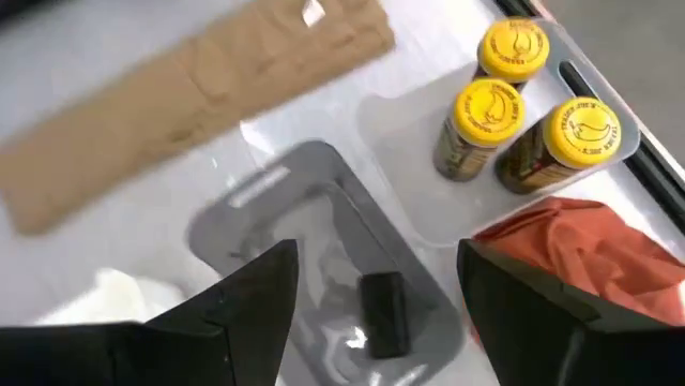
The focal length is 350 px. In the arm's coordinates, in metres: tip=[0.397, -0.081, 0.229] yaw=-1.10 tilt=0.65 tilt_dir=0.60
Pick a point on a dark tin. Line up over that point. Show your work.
Dark tin: at (382, 311)
Going straight down, the gripper lands at: (383, 277)
Offset right in the image ~ -0.001 m
Offset up in the image ~ -0.023 m
Image right, in the arm's axes = (cos(yaw), sin(yaw)) = (cos(-1.10), sin(-1.10)) = (0.454, -0.891)
Image up, in the arm's axes = (-sin(yaw), cos(yaw)) = (0.891, 0.454)
Move = offset right * image right + offset up * image up = -0.001 * (0.454, -0.891) + (-0.023) * (0.891, 0.454) = (-0.021, -0.010) m
Goal = tip + move = (0.397, -0.081) + (-0.021, -0.010) = (0.376, -0.091) m
Length of the move = sqrt((-0.021)**2 + (-0.010)**2) = 0.023 m
Lined up before the move (within 0.02 m)? 0.023 >= 0.02, so no
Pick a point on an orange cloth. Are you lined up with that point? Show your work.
Orange cloth: at (579, 247)
Going straight down, the gripper lands at: (383, 277)
Offset right in the image ~ 0.163 m
Offset up in the image ~ 0.027 m
Image right, in the arm's axes = (cos(yaw), sin(yaw)) = (cos(-1.10), sin(-1.10)) = (0.454, -0.891)
Image up, in the arm's axes = (-sin(yaw), cos(yaw)) = (0.891, 0.454)
Move = offset right * image right + offset up * image up = 0.163 * (0.454, -0.891) + 0.027 * (0.891, 0.454) = (0.098, -0.133) m
Goal = tip + move = (0.397, -0.081) + (0.098, -0.133) = (0.495, -0.214) m
Length of the move = sqrt(0.098**2 + (-0.133)**2) = 0.165 m
Lined up (within 0.02 m)? 0.165 >= 0.02, so no
